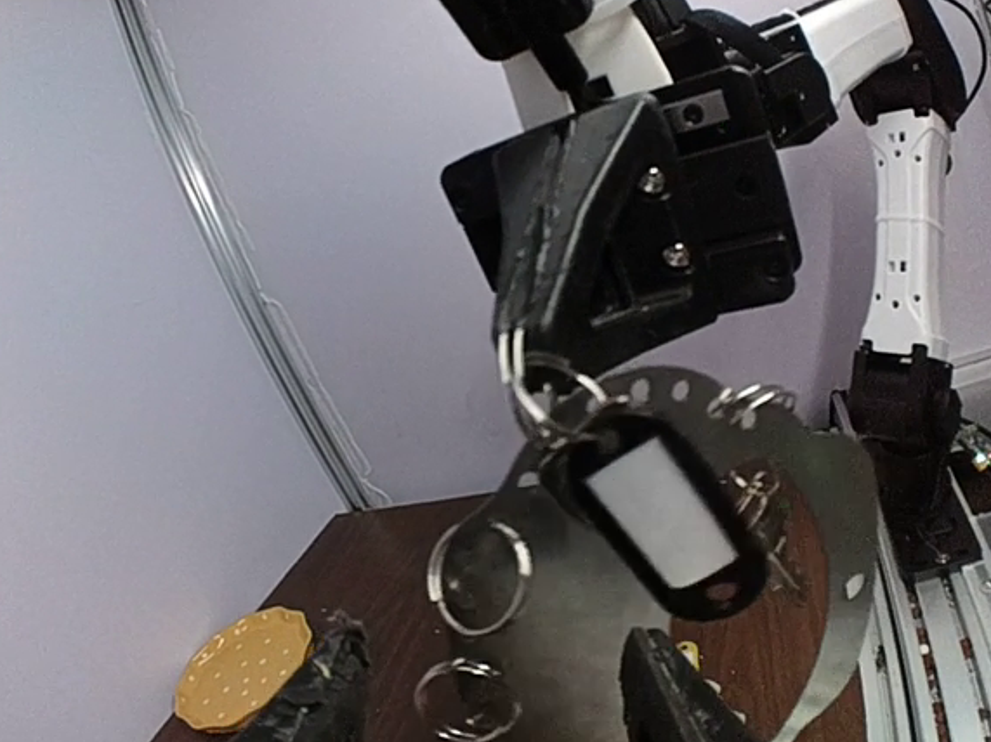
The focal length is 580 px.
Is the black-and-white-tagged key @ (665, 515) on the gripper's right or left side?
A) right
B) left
A) right
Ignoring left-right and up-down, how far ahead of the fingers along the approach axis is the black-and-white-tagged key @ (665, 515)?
6 millimetres
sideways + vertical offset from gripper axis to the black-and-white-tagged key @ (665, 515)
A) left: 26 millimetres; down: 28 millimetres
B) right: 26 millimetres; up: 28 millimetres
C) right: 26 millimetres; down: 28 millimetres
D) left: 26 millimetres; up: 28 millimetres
B) right: 26 millimetres; up: 28 millimetres
